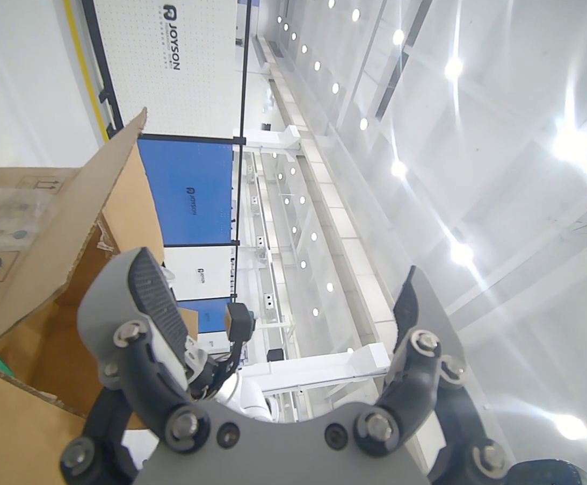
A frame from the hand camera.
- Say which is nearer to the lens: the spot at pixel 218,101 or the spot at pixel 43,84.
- the spot at pixel 43,84
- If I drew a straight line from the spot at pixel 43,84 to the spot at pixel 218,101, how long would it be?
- ~1.18m
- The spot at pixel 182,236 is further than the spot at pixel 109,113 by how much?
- ~1.11m
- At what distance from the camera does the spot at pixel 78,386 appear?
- ~0.38m
